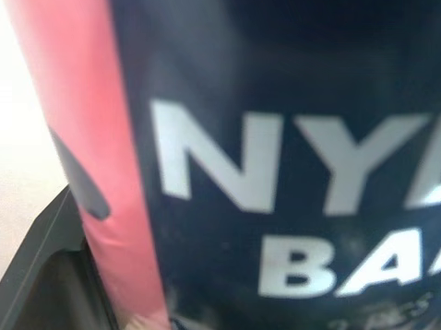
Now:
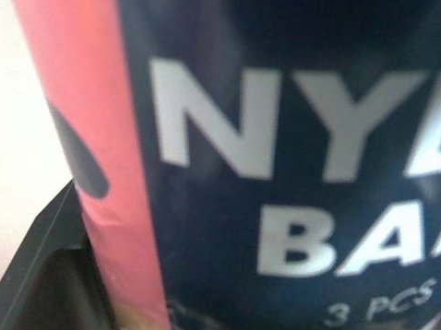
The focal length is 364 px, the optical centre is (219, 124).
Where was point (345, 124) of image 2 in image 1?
moved
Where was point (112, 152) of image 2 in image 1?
moved
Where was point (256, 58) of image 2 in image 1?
moved
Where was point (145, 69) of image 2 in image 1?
moved
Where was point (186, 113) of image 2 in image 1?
moved
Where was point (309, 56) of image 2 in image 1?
moved
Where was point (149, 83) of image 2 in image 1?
moved
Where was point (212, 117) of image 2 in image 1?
moved
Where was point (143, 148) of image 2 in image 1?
moved
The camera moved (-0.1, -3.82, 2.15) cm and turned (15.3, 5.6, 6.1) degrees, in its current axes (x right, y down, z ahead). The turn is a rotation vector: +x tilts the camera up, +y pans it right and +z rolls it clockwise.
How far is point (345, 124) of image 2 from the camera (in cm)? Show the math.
In image 1: it moved, so can't triangulate
Estimated depth: about 4.0 cm
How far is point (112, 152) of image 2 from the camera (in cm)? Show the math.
In image 1: it moved, so can't triangulate
Estimated depth: about 4.8 cm
